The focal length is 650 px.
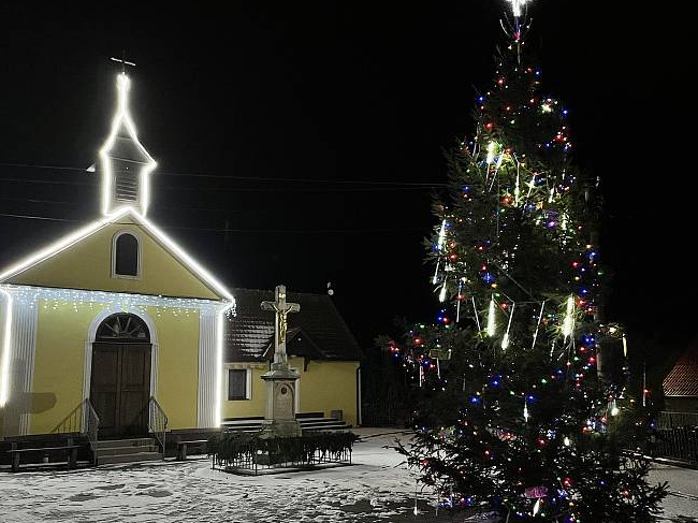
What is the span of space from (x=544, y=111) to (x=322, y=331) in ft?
74.2

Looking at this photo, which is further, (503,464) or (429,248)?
(429,248)

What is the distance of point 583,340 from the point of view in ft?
23.6

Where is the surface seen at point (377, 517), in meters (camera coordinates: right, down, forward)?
(0.40, 3.63, 9.11)

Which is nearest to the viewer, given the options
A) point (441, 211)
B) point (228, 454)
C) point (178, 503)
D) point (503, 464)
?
point (503, 464)

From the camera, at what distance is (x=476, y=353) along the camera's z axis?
7.16 metres

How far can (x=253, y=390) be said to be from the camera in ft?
85.8

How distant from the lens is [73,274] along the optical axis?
18.2 meters

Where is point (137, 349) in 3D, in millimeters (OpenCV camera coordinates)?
(-6095, 2550, 18778)

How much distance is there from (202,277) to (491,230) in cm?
1398

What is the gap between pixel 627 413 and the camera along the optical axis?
677 cm

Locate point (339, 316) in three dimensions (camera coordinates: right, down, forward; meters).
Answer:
(-0.44, 2.67, 31.60)

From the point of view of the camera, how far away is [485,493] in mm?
7017

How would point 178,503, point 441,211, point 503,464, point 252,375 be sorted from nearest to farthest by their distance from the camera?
point 503,464 < point 441,211 < point 178,503 < point 252,375

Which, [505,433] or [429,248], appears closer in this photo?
[505,433]

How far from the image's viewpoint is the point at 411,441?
8241 mm

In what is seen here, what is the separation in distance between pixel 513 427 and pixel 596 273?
2.03 meters

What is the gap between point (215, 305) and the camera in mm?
20212

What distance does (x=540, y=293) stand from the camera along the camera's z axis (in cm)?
748

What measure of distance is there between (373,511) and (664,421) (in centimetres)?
1079

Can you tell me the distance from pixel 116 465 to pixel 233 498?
6.67 meters

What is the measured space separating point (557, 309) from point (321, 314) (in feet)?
78.5

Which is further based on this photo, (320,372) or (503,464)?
(320,372)
